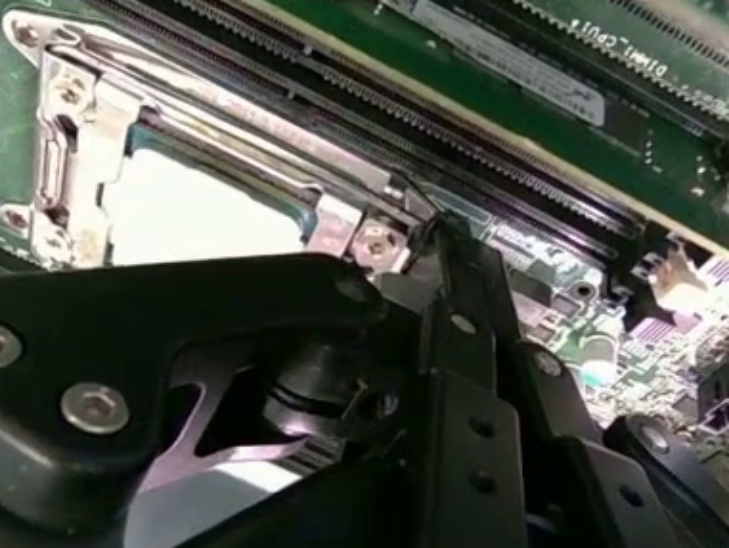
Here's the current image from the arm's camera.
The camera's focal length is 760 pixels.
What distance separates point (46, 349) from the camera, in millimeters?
approx. 79 mm
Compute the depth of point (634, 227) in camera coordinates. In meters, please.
approx. 0.145 m
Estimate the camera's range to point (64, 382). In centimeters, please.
approx. 7.7 cm
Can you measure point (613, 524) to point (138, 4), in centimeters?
approx. 12.0 cm
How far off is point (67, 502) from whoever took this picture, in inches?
approx. 2.8 in
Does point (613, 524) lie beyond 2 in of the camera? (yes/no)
yes
